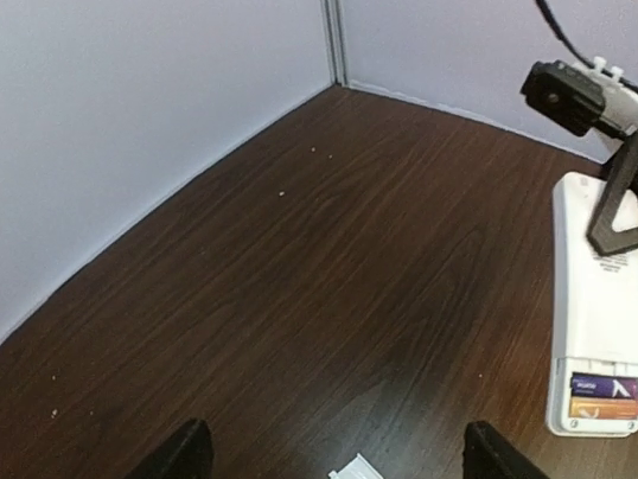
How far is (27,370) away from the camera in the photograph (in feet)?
1.32

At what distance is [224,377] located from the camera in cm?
37.3

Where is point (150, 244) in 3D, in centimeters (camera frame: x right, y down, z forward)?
(-23.8, 0.8, 52.8)

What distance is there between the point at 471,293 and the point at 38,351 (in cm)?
53.6

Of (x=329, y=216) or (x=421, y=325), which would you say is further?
(x=329, y=216)

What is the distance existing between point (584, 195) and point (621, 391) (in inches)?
4.08

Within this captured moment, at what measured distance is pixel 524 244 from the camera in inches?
17.10

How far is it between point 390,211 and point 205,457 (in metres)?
0.44

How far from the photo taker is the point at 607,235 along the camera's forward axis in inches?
6.47

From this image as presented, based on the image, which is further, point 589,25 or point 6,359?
point 589,25

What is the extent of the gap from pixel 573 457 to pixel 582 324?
8.19 inches

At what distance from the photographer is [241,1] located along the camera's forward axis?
1.923 feet

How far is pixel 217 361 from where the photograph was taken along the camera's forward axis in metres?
0.39

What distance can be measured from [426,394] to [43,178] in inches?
21.04

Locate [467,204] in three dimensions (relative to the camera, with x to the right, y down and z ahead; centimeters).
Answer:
(19.4, -4.6, 49.5)

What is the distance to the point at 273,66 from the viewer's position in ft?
2.30

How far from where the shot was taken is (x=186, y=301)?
17.64 inches

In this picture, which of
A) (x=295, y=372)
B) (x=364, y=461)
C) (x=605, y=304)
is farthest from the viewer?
(x=295, y=372)

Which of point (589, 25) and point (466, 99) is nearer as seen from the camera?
point (589, 25)

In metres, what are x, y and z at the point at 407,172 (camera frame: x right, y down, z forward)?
(0.126, -0.096, 0.556)

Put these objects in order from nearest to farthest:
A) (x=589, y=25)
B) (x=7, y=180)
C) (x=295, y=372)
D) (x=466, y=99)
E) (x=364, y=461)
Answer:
(x=364, y=461) < (x=295, y=372) < (x=7, y=180) < (x=589, y=25) < (x=466, y=99)

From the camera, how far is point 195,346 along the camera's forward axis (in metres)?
0.40

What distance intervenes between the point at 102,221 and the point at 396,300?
442 millimetres
